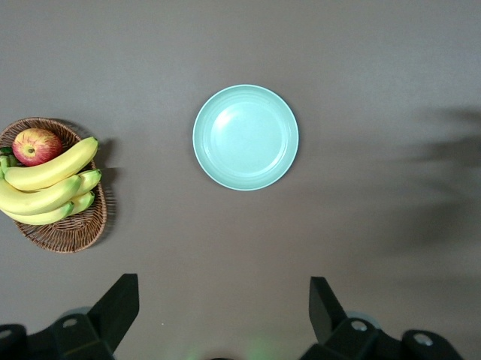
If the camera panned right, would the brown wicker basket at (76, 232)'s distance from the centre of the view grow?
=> yes
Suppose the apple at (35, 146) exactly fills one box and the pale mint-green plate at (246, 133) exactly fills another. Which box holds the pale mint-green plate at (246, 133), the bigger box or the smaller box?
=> the bigger box
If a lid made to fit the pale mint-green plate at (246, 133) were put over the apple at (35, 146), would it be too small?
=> no
